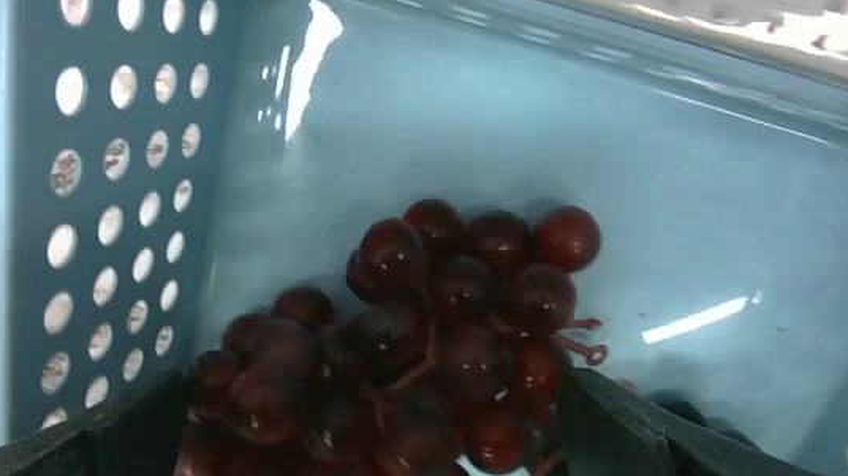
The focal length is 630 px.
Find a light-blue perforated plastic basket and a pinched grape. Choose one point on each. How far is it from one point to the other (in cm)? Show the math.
Light-blue perforated plastic basket: pixel (219, 95), depth ≈ 16.7 cm
Pinched grape: pixel (567, 236), depth ≈ 15.9 cm
Offset across the image ≈ 9.9 cm
Depth offset = 16.7 - 15.9 = 0.8 cm
Distance = √(offset across the image² + depth offset²) = √(9.9² + 0.8²) = 9.9 cm
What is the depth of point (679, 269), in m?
0.17
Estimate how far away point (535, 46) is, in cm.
15.8
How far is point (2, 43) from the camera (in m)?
0.09
